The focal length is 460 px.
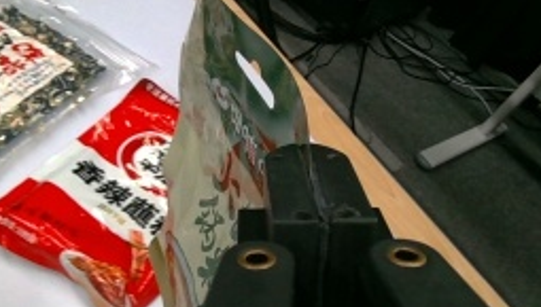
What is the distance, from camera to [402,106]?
1.760 metres

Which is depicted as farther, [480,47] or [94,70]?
[480,47]

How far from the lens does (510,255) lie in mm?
1472

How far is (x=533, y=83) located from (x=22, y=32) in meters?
1.562

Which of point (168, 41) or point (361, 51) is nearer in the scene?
point (168, 41)

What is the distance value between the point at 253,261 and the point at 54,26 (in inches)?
19.83

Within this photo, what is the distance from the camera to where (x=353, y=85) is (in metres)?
1.753

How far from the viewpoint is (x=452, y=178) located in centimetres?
160.5

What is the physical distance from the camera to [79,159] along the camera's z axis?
1.341 feet

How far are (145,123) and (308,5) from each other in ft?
4.915

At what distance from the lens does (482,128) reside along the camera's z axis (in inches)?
68.42

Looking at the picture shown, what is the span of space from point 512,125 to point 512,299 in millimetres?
819

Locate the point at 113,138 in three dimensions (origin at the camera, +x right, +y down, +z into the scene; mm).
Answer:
(-150, -14, 438)

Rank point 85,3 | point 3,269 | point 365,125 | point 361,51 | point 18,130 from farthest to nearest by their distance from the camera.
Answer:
point 361,51
point 365,125
point 85,3
point 18,130
point 3,269

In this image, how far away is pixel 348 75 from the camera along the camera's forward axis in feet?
5.840

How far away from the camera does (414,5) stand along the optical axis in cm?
200.4

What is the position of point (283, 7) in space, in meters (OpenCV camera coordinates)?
(0.050, -0.594, 1.868)

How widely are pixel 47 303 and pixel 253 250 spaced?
1.057 ft

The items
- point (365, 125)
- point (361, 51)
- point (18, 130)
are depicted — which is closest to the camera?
point (18, 130)

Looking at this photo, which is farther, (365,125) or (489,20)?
(489,20)

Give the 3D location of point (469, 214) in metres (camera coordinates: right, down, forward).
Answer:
(0.653, 0.202, 1.524)

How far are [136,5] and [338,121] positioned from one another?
0.964 feet

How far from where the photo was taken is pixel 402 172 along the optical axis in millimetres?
1548
